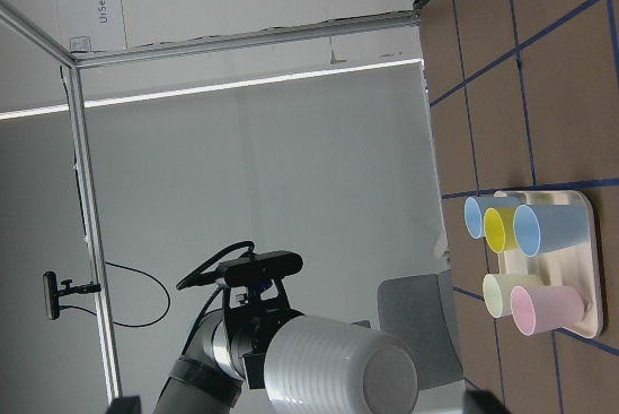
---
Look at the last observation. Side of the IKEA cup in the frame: right.
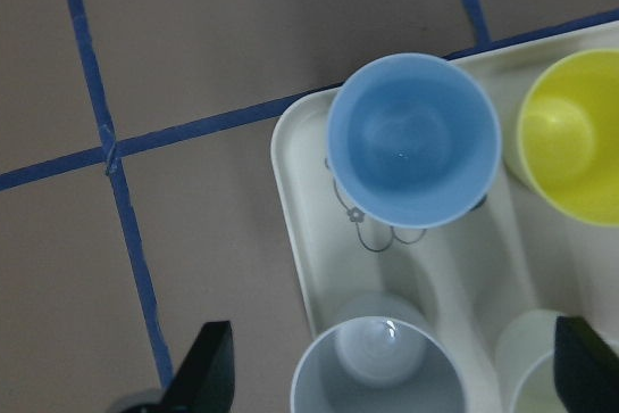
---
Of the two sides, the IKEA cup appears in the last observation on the right.
